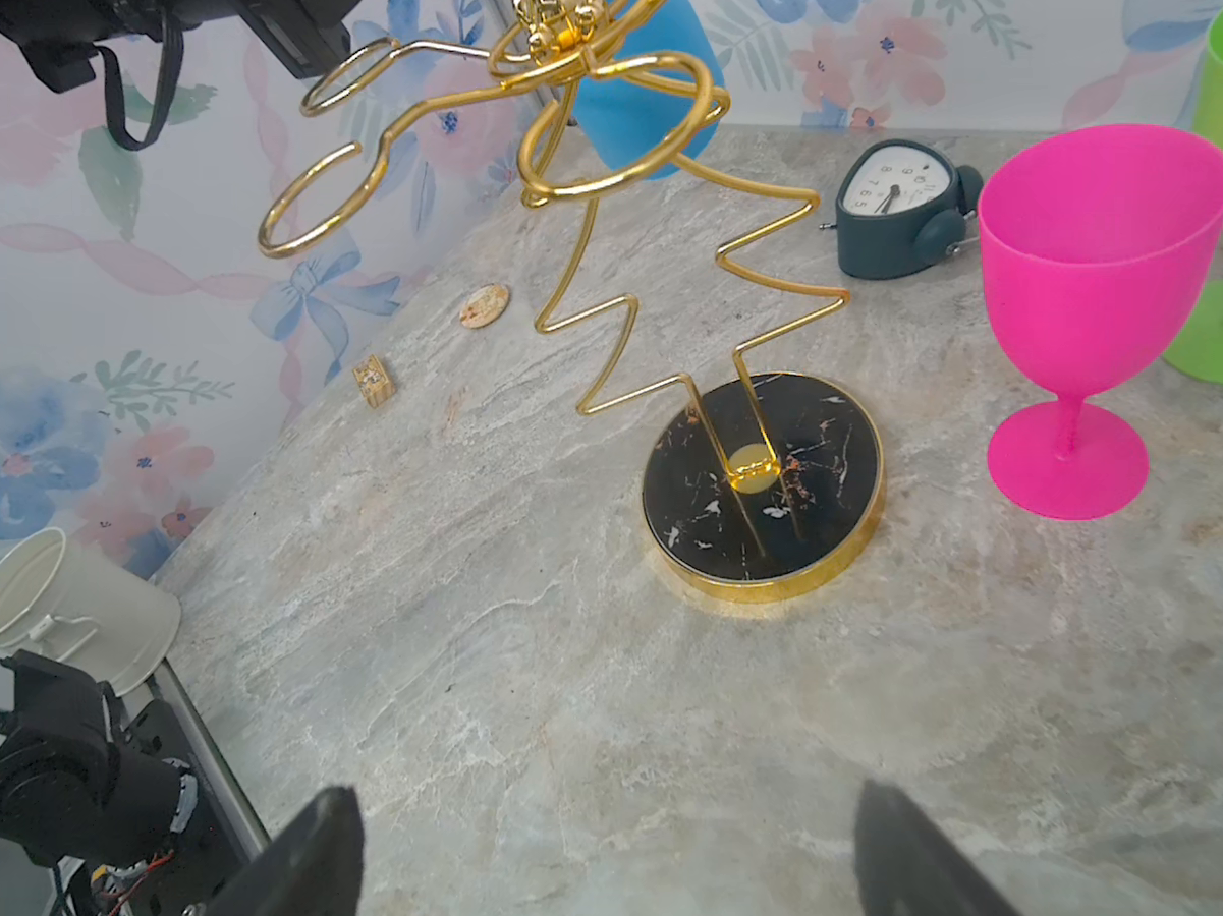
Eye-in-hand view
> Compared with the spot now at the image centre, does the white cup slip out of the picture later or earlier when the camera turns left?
later
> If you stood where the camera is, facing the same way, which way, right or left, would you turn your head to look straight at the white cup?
left
